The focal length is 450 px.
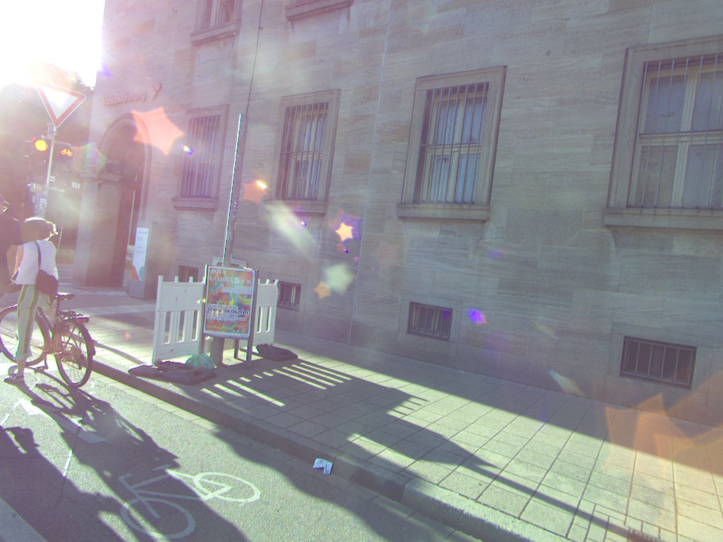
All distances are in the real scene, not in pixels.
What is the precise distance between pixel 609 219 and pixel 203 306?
18.2 ft

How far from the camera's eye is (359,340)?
8258 millimetres

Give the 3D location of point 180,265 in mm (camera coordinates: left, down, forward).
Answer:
(4540, -116, 11571)

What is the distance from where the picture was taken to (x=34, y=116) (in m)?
36.9

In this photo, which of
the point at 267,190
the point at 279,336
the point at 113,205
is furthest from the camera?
the point at 113,205

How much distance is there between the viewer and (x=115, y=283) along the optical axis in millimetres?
15075

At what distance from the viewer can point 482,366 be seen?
688cm

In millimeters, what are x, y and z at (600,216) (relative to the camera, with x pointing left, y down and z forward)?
(-3369, -741, 6100)

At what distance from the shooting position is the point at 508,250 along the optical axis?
268 inches

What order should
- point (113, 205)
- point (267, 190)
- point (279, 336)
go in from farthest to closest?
1. point (113, 205)
2. point (267, 190)
3. point (279, 336)

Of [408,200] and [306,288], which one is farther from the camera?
[306,288]

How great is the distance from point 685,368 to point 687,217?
6.15ft

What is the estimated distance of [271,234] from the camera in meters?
9.81

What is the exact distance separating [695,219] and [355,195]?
5.41m

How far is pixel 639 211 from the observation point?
5717 mm

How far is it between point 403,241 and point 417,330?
1.54 metres

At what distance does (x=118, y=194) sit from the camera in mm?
14689

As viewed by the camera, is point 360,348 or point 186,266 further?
point 186,266

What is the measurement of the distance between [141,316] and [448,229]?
6.69m

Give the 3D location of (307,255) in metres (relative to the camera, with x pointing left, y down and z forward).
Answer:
(1.08, -0.29, 9.17)

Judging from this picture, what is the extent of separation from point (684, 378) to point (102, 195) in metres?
15.4

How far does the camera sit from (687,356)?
18.1ft

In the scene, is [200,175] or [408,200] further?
[200,175]
